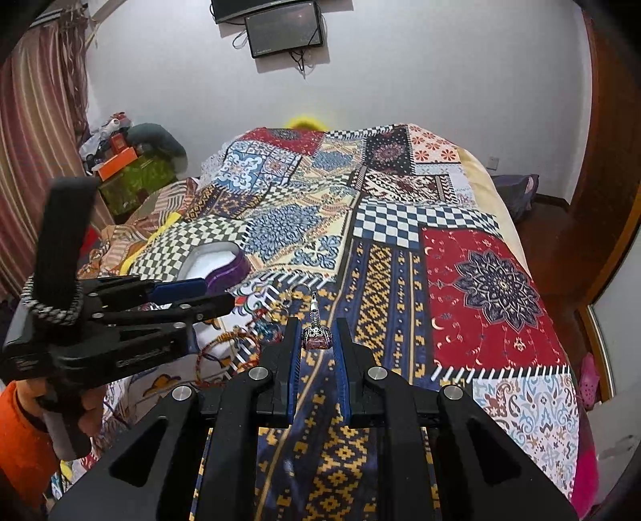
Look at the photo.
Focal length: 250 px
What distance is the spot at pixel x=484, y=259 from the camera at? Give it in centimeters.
24.4 cm
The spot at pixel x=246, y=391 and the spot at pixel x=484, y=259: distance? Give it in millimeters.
290 mm
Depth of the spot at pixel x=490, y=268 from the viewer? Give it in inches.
9.2 in
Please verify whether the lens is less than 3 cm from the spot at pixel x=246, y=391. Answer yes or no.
no
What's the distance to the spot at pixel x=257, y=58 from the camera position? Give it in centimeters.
101.2 cm
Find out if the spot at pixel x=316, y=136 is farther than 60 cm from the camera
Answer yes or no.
yes
